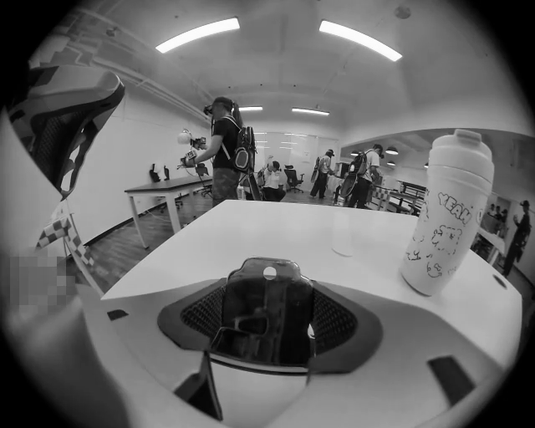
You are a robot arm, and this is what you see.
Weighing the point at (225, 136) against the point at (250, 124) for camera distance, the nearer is the point at (225, 136).
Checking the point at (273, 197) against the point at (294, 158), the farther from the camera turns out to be the point at (294, 158).
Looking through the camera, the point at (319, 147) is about 4.4 m away.
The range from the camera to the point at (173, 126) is 2.5 m.
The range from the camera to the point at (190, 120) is 3.0 m.
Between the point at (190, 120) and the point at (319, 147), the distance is 4.7 m.
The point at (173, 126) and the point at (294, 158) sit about 4.2 m from each other.
